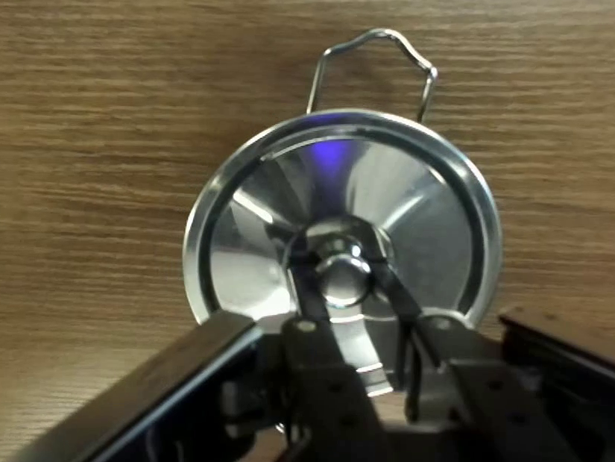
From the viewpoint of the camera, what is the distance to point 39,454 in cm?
8.0

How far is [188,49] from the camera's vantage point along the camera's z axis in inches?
7.58

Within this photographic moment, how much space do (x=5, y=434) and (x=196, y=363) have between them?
0.616 feet

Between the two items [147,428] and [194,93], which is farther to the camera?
[194,93]

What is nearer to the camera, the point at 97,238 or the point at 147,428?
the point at 147,428

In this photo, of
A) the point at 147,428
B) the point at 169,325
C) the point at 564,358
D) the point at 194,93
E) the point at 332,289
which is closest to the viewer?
the point at 147,428

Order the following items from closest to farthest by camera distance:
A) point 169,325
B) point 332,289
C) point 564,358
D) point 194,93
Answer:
point 564,358
point 332,289
point 194,93
point 169,325

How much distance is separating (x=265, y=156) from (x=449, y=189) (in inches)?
2.24

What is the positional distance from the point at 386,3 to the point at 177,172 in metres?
0.095

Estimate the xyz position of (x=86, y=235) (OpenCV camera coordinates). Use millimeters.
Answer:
(-89, 2, 212)

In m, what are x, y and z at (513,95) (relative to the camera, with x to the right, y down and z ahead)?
(0.072, -0.048, 0.203)

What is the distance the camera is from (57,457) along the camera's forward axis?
0.260 ft

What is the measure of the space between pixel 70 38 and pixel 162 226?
0.247 ft

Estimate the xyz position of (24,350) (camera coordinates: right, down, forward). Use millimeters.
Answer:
(-122, 52, 225)

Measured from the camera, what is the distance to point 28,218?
209 mm

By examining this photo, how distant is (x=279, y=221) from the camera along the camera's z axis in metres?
0.171

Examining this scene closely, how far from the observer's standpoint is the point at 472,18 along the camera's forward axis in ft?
0.637

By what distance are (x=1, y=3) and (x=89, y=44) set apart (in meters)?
0.032

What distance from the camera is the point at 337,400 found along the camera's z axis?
0.092m

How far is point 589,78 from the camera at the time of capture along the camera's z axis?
0.203m

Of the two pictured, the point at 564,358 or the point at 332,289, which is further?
the point at 332,289

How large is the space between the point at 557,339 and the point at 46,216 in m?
0.181

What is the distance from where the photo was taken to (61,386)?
0.762ft
